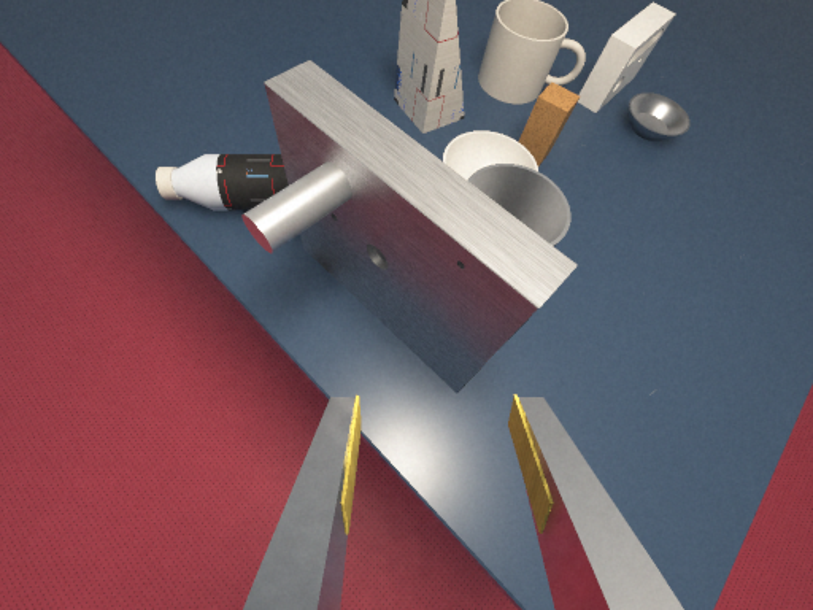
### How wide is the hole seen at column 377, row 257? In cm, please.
About 2.2cm

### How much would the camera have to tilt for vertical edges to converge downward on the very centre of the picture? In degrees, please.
About 26°

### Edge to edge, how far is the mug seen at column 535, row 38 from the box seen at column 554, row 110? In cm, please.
About 6.9cm

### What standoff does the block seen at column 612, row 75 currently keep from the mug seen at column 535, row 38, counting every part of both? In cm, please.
About 1.5cm

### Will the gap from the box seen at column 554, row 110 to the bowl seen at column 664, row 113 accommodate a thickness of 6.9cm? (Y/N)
Y

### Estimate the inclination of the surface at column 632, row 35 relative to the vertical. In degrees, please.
About 89°

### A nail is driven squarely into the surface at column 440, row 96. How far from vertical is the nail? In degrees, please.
About 90°

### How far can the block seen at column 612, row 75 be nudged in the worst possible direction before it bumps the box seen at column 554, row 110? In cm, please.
About 11.8cm

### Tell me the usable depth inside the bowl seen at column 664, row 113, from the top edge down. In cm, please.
About 1.9cm

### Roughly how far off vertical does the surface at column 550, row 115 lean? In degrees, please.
About 0°

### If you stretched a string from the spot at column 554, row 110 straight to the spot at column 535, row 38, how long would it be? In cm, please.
About 18.9cm

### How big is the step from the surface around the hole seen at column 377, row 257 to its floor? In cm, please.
About 0.7cm

